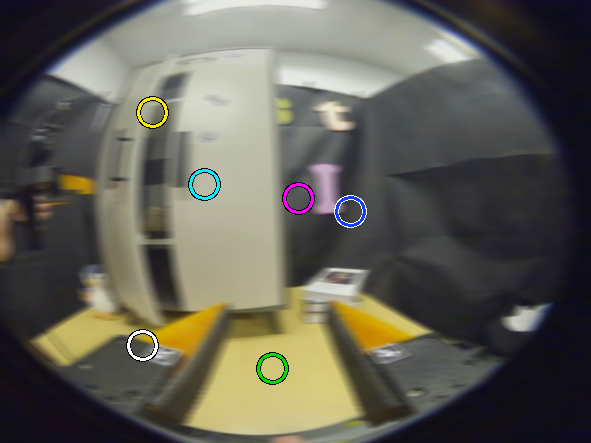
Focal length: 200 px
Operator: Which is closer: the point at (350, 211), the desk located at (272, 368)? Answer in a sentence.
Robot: Of the point at (350, 211) and the desk located at (272, 368), nearest the camera position is the desk located at (272, 368).
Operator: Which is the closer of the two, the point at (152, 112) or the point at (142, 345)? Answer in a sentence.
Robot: Looking at the point at (152, 112) and the point at (142, 345), the camera sits closer to the point at (142, 345).
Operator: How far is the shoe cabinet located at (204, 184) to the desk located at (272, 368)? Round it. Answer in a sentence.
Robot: From the shoe cabinet located at (204, 184) to the desk located at (272, 368) it is 19 inches.
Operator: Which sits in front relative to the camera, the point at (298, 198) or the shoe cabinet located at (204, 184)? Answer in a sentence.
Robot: Comparing the point at (298, 198) with the shoe cabinet located at (204, 184), the nearer to the camera is the shoe cabinet located at (204, 184).
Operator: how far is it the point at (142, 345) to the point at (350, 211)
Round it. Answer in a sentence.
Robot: The Euclidean distance from the point at (142, 345) to the point at (350, 211) measures 42 inches.
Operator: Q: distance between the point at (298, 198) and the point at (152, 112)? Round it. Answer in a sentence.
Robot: Measured in 3D, the distance from the point at (298, 198) to the point at (152, 112) is 30 inches.
